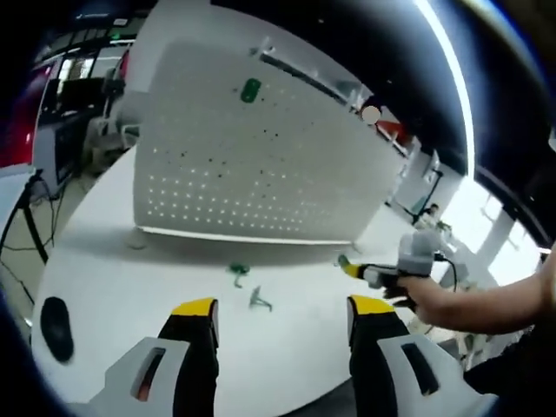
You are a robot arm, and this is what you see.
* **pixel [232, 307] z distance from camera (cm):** 27.8
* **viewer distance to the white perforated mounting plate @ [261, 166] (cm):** 34.8
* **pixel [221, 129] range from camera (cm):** 27.7
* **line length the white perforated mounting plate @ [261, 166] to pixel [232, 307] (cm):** 26.3
